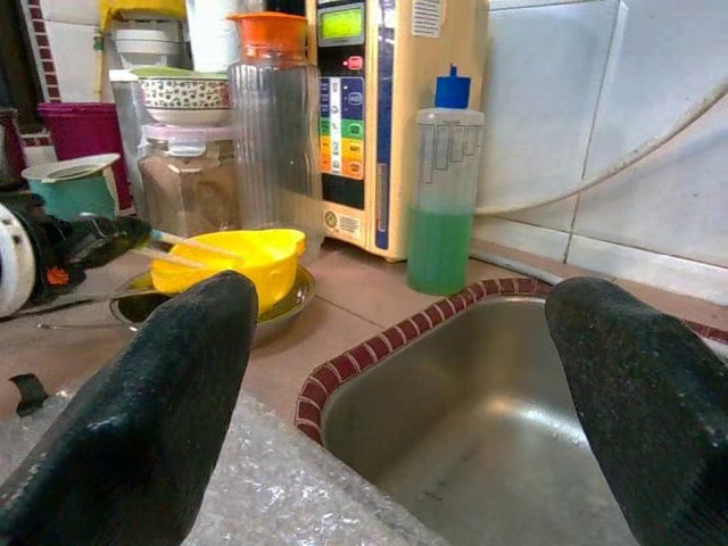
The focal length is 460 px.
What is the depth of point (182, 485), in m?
0.066
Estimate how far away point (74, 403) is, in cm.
6.0
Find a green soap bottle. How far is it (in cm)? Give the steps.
Pixel: (440, 188)
Edges: (438, 295), (454, 67)
Apparent size = sqrt((454 - 438)**2 + (295 - 67)**2) = 229 px
Real size ~ 20.5 cm
Depth = focal length * real size / apparent size = 460 * 20.5 / 229 = 41.2 cm
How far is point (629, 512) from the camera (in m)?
0.074
